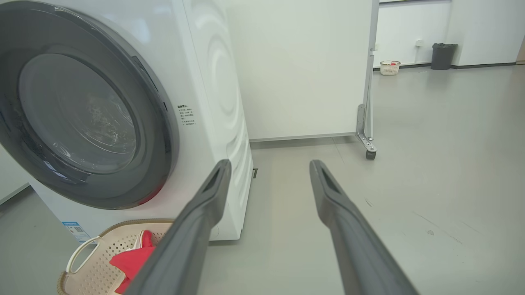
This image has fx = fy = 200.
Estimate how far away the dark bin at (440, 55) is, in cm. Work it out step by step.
Actual size ≈ 26.3 cm
Endpoints: (432, 55), (452, 57)
Size in the image = √((452 − 432)² + (57 − 55)²) = 20 px
Distance = focal length × actual size ÷ size in the image = 200 × 26.3 ÷ 20 = 263.0 cm
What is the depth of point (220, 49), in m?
0.62
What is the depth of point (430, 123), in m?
1.22
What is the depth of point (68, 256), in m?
0.70
